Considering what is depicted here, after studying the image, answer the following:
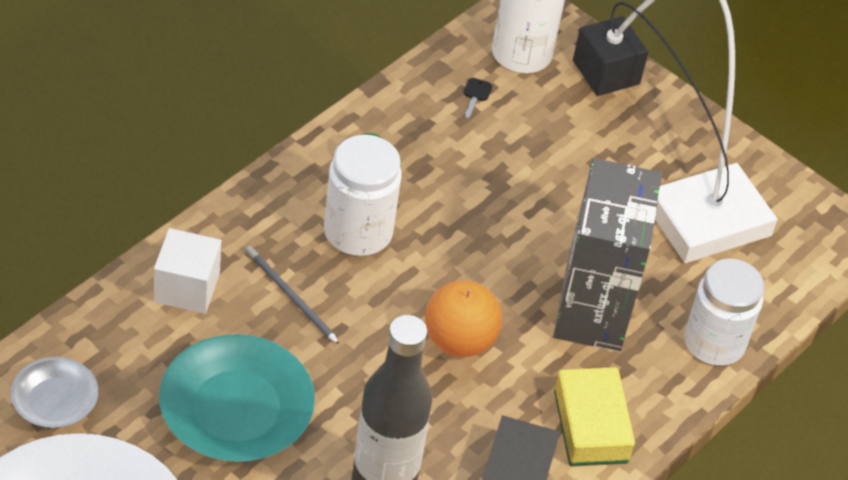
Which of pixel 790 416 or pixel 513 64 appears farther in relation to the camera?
pixel 790 416

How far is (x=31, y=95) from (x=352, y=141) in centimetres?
126.2

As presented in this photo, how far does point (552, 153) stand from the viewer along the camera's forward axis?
2288mm

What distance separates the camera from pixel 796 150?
3355 mm

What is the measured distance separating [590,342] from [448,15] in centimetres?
141.8

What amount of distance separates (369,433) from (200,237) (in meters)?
0.306

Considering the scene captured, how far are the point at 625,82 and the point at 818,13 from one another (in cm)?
129.4

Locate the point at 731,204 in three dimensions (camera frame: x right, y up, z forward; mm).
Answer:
(311, 36, 2228)

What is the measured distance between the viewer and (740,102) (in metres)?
3.408

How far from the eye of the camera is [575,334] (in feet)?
6.959

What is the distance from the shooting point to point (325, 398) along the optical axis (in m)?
2.060

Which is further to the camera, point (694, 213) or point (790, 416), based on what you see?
point (790, 416)

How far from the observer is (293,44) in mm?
3389

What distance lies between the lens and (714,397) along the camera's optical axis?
210.7 cm

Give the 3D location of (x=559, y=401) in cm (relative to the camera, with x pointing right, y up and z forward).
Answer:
(12.7, -15.2, 206.9)

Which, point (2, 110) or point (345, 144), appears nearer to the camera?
point (345, 144)

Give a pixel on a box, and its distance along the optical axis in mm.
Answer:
(608, 254), 2025 mm

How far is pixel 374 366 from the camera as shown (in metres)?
2.089

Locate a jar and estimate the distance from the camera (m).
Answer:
(362,195), 2.101 m
